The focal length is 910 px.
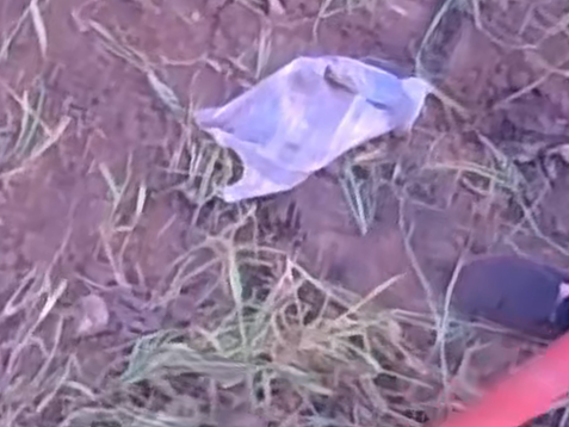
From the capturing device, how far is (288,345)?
116.3 cm

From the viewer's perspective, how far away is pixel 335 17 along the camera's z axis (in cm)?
135.1

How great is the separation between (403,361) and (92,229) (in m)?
0.46

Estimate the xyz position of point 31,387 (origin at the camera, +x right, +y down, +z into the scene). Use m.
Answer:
(-0.330, 0.227, 1.169)

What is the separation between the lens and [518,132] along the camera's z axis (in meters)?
1.31

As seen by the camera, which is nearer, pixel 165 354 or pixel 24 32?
pixel 165 354

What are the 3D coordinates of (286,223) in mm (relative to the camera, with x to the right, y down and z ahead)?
(3, 14, 1275)

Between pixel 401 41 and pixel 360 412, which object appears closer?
pixel 360 412

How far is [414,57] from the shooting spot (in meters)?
1.35

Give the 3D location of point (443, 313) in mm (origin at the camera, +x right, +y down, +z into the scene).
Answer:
(210, 132, 1223)

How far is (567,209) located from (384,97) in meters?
0.29

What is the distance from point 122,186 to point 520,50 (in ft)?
1.96

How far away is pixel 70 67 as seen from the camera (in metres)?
1.29

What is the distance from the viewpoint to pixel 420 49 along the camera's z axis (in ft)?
4.43

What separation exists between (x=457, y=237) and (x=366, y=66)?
10.79 inches

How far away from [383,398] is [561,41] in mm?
570

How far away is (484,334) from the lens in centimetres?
122.2

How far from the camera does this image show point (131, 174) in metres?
1.27

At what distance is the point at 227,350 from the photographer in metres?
1.17

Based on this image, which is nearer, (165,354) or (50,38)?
(165,354)

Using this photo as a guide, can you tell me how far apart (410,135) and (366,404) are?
1.276ft
